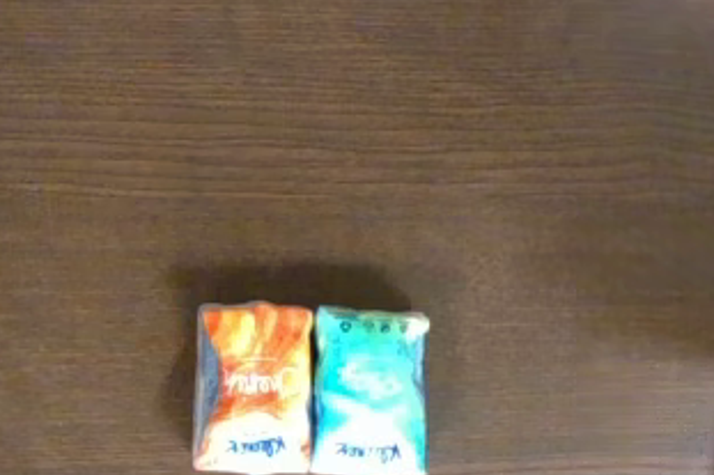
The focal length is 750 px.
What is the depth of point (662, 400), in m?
0.365
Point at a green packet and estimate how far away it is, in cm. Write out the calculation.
Pixel: (370, 343)
Endpoints: (314, 391), (424, 393)
Apparent size = √((424 - 314)² + (393 - 391)²) = 110 px
Real size ≈ 4.8 cm
Depth = focal length · real size / apparent size = 750 · 4.8 / 110 = 32.7 cm
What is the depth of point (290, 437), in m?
0.332
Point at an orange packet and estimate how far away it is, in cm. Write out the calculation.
Pixel: (253, 349)
Endpoints: (252, 473), (254, 304)
Apparent size = √((254 - 252)² + (473 - 304)²) = 169 px
Real size ≈ 7.6 cm
Depth = focal length · real size / apparent size = 750 · 7.6 / 169 = 33.7 cm
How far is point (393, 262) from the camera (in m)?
0.357
